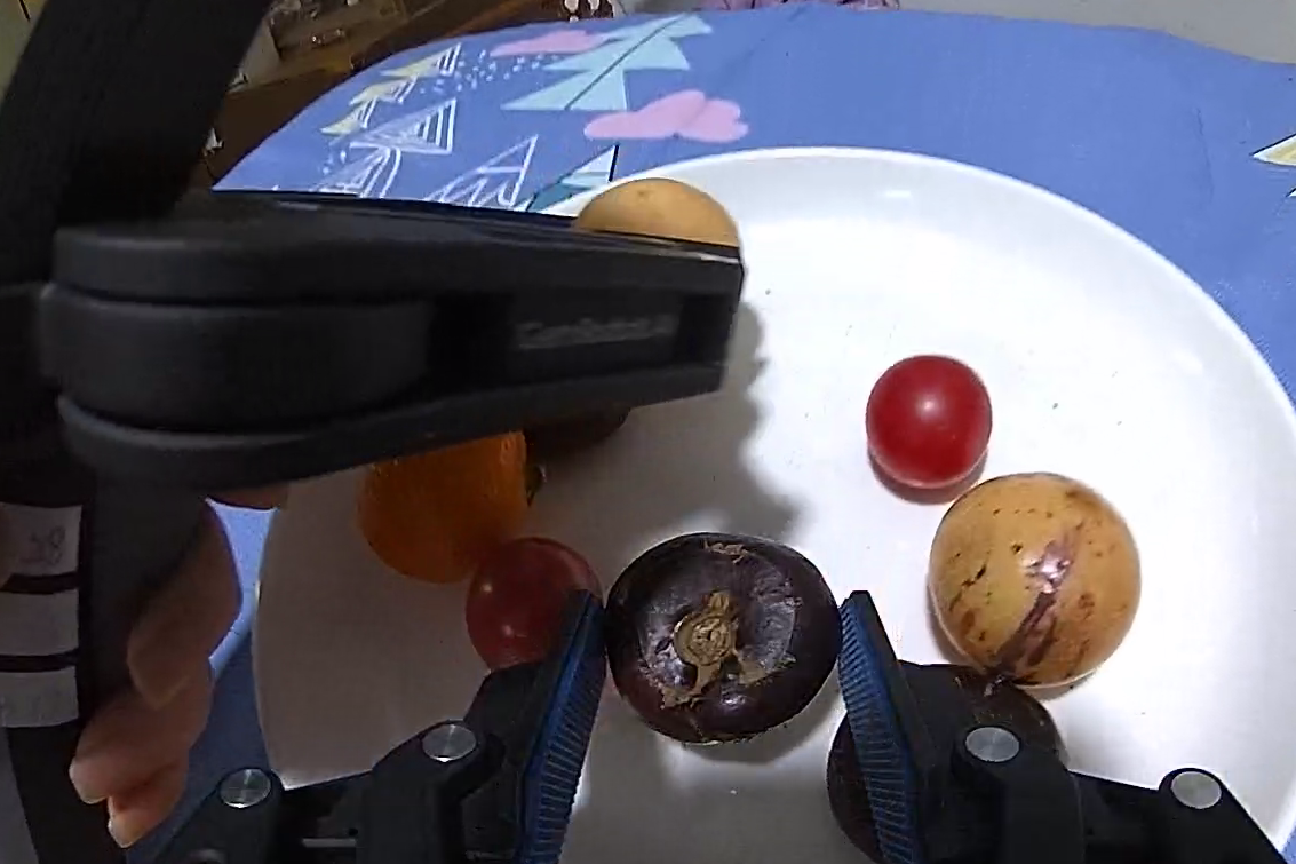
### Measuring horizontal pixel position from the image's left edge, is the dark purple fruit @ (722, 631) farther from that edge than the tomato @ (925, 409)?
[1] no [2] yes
1

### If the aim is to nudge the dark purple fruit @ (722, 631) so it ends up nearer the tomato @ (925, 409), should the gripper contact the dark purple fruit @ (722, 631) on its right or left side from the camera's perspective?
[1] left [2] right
1

